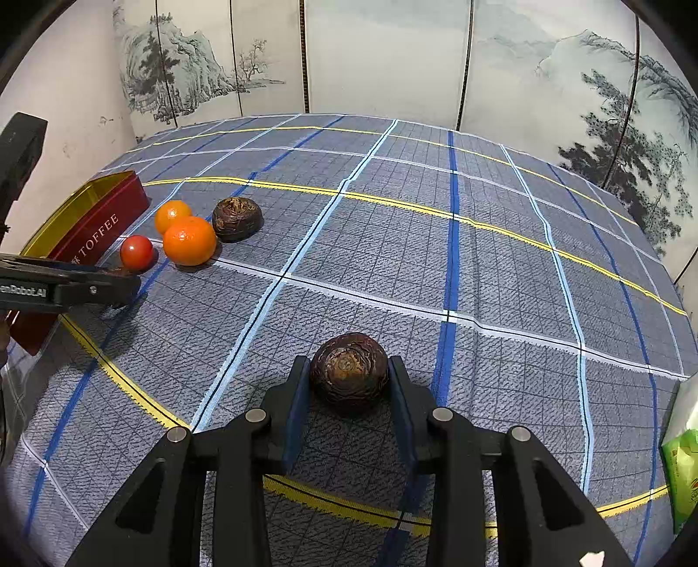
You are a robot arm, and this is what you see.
The estimated depth of the worktop at x=480, y=271 from the camera is 17 cm.
Of point x=432, y=137 and point x=363, y=400, the one in front from the camera's view is point x=363, y=400.
Between point x=327, y=176 and point x=493, y=257, the greater distance from the camera belongs to point x=327, y=176.
The Euclidean distance from the worktop at x=480, y=271 to point x=327, y=176 measures 18 cm.
